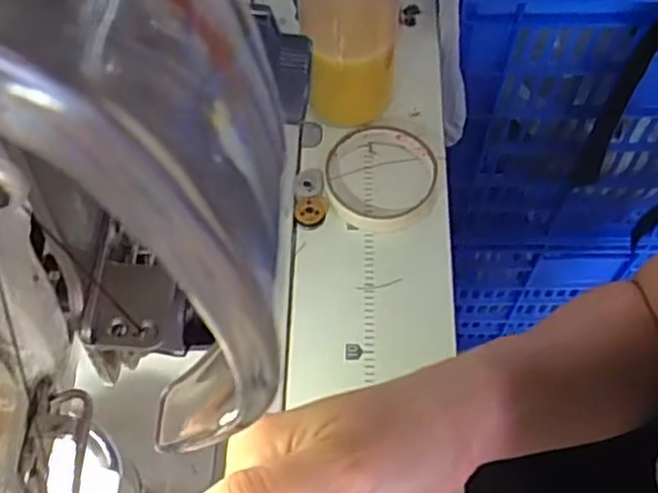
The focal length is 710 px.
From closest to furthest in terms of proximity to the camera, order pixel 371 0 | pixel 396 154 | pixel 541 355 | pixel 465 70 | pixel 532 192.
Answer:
pixel 541 355 < pixel 371 0 < pixel 396 154 < pixel 465 70 < pixel 532 192

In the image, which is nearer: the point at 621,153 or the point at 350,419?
the point at 350,419

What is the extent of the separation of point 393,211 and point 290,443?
29.0 cm

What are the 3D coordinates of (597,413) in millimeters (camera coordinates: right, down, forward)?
(136, 85, 358)

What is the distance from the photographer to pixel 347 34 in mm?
519

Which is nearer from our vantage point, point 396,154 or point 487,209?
point 396,154

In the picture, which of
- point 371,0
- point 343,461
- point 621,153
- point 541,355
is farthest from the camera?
point 621,153

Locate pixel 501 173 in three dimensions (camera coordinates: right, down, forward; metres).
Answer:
(0.191, -0.081, 0.783)

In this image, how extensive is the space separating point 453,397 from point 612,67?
0.47 metres

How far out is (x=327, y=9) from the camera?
497 millimetres

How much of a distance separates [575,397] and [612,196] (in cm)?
55.0

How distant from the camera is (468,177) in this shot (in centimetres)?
78.2

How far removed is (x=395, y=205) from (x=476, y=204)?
34.9cm

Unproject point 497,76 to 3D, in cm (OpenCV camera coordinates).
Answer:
(15.3, -15.5, 64.3)

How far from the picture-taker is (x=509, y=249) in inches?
36.62

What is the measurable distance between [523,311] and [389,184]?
641mm

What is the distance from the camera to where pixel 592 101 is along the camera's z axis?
67.9 cm

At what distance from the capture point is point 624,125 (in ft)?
2.33

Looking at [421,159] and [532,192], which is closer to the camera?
[421,159]

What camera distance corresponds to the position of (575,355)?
344 millimetres

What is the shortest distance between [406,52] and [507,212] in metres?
0.33

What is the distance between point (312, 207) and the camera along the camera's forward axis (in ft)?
1.68

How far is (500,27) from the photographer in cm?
58.8
